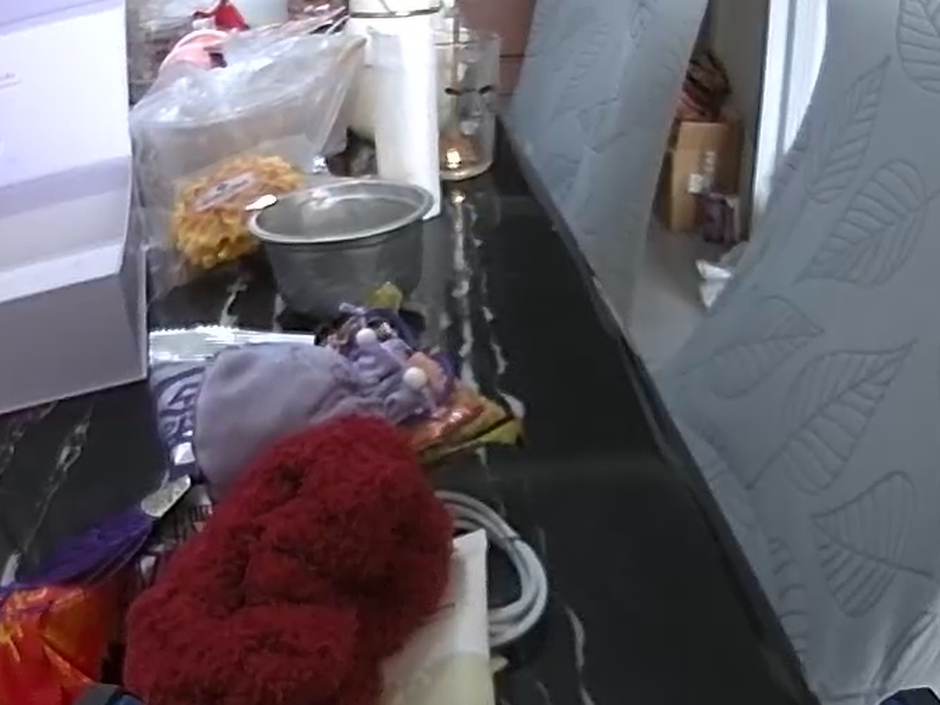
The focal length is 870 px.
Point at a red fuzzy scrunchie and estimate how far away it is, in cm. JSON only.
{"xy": [261, 641], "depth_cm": 19.3}
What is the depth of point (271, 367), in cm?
25.6
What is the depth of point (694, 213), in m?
2.46
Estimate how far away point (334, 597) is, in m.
0.21
